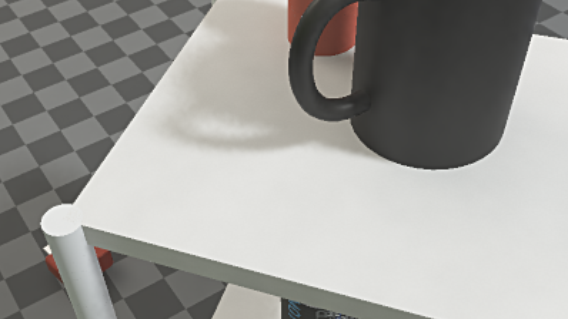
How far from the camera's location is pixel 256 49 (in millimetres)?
388

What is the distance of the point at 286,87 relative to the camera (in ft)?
1.20

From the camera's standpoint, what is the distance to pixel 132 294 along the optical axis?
58.8cm

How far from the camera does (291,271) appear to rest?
0.28m

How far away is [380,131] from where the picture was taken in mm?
319

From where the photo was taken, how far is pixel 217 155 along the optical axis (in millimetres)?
329

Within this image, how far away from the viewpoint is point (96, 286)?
32.7 centimetres
